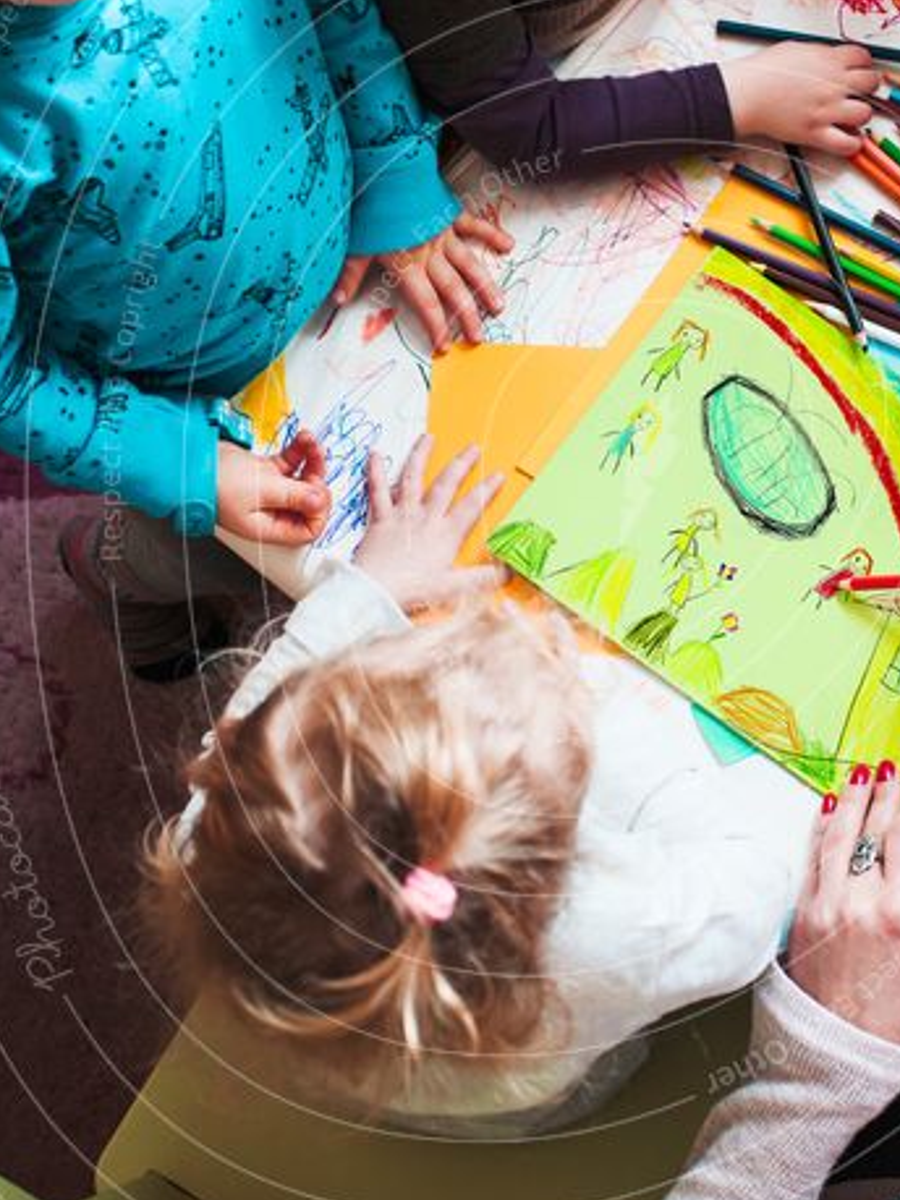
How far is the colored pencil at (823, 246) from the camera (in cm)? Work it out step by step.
Edge pixels: (790, 148), (861, 344)
True span parallel to the image plane ≈ 9.9 cm
Apparent span = √((861 − 790)² + (344 − 148)²) = 208 px
Focal length ≈ 1760 px
Distance from the camera = focal length × true span ÷ apparent span = 1760 × 9.9 ÷ 208 = 83.8 cm
